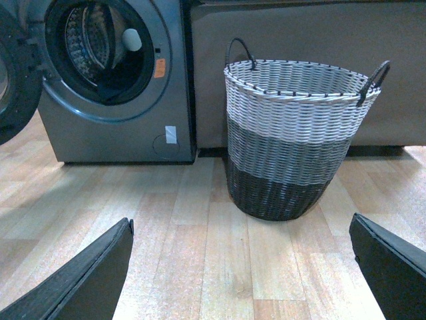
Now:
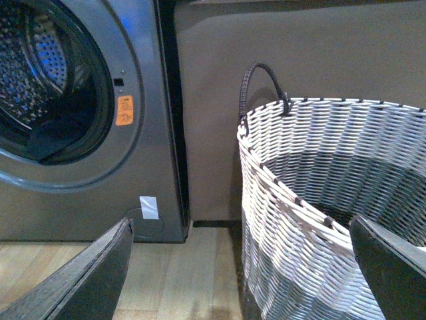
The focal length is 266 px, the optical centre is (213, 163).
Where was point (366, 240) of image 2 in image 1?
on the gripper
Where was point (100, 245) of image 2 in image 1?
on the gripper
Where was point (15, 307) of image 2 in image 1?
on the gripper
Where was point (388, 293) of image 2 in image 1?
on the gripper
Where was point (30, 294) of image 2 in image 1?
on the gripper
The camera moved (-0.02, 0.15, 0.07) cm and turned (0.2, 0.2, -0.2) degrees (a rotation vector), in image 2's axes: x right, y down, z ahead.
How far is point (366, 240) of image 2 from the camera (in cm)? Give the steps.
Match in image 1: it moves with the camera, so can't triangulate
Depth by eye ≈ 9.0 cm
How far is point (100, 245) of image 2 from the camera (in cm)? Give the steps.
Match in image 1: it moves with the camera, so can't triangulate
Depth by eye ≈ 8.3 cm
